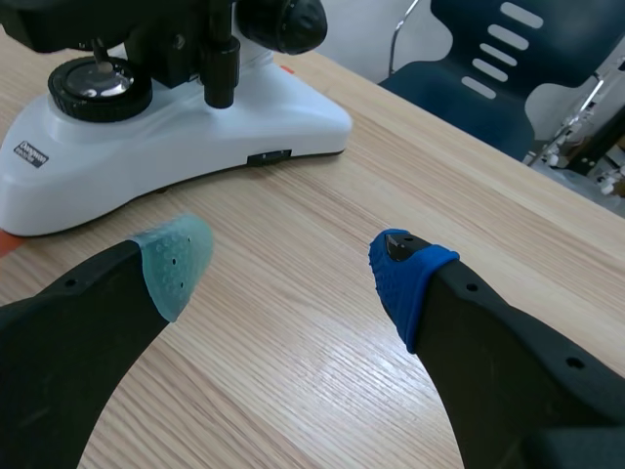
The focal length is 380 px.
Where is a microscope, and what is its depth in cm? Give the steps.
Pixel: (179, 97)
Endpoints: (17, 118), (350, 118)
Apparent size = 350 - 17 = 333 px
Physical size ≈ 26.4 cm
Depth = focal length * physical size / apparent size = 380 * 26.4 / 333 = 30.1 cm
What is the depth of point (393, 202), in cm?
37.3
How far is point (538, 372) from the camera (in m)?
0.07
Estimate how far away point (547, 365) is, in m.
0.07
